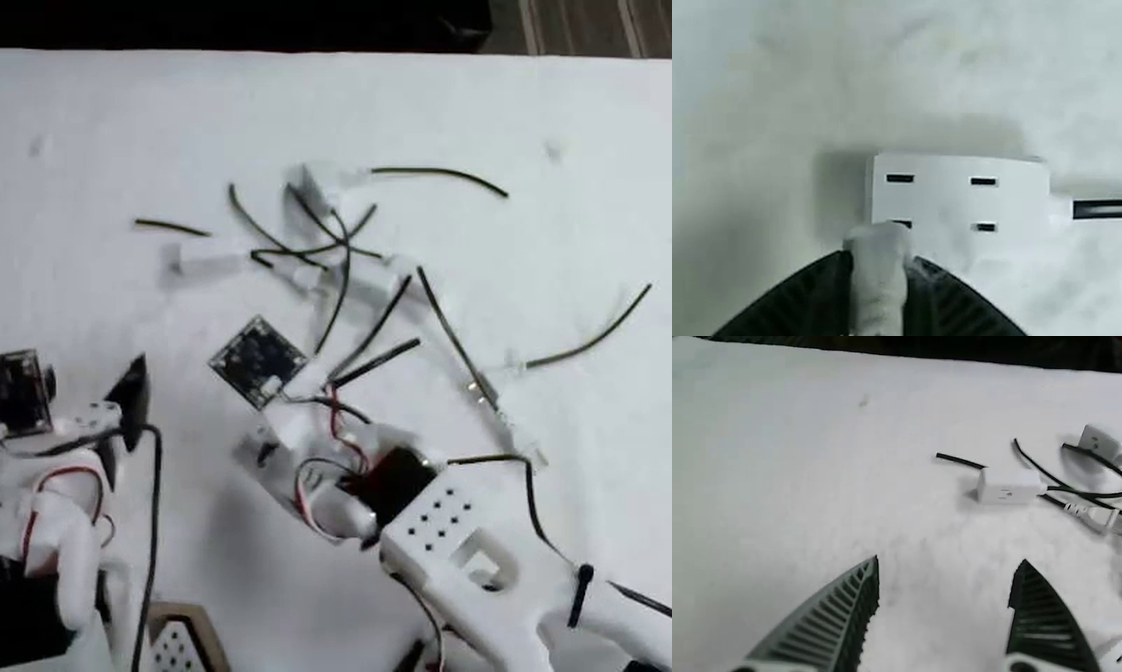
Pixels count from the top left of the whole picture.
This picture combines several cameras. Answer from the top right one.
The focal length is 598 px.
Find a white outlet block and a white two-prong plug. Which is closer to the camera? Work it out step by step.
White outlet block: at (959, 197), depth: about 16.8 cm
White two-prong plug: at (878, 265), depth: about 12.8 cm
Comparison: 12.8 < 16.8
Closer to the camera: white two-prong plug
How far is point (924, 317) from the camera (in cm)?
11.9
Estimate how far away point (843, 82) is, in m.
0.180
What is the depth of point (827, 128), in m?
0.178
